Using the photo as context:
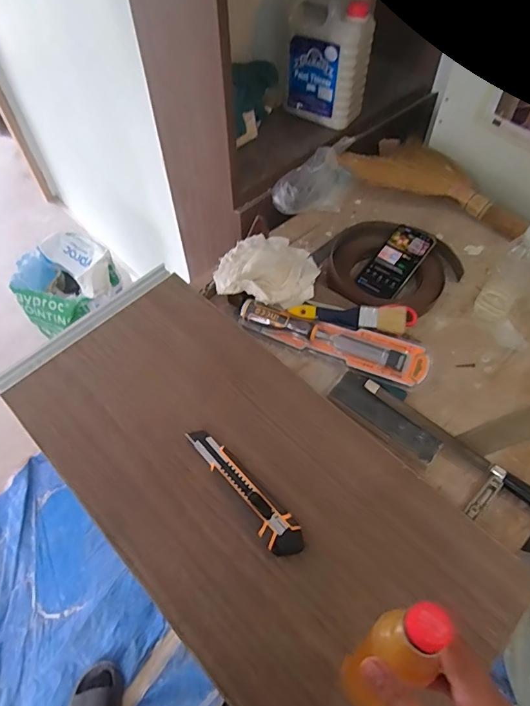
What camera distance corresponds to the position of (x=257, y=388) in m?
0.674

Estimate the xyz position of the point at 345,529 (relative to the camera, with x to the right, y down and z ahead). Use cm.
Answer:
(10.3, 22.6, 58.0)

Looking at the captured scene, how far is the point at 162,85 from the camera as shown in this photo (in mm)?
880

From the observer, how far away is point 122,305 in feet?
2.620

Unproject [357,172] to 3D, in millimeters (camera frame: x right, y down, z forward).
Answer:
(199, -389, 959)

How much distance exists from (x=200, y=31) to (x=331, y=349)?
0.542 metres

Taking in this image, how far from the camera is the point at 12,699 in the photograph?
1099 millimetres

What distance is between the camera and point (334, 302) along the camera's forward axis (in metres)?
0.756

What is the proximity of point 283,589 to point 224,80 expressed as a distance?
0.767 metres

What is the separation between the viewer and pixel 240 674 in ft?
1.613

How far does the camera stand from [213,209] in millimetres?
995

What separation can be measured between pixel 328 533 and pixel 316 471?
82 mm

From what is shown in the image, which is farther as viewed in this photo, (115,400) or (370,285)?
(370,285)

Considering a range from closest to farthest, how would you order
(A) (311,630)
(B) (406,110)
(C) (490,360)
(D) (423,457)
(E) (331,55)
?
(A) (311,630) → (D) (423,457) → (C) (490,360) → (E) (331,55) → (B) (406,110)

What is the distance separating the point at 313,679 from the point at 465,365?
49.2 cm

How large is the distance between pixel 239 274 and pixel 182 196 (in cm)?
42.8

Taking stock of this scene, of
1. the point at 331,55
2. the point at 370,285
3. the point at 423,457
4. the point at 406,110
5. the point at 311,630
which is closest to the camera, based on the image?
the point at 311,630

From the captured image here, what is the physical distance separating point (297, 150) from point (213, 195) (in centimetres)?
24.0

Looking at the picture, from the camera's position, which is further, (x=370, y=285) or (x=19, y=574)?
(x=19, y=574)

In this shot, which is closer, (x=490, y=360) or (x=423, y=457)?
(x=423, y=457)

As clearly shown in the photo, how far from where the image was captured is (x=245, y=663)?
49.6 centimetres

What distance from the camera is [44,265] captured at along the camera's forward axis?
1.303 m

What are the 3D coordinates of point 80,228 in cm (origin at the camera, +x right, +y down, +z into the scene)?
(-80.4, -54.2, 195.9)
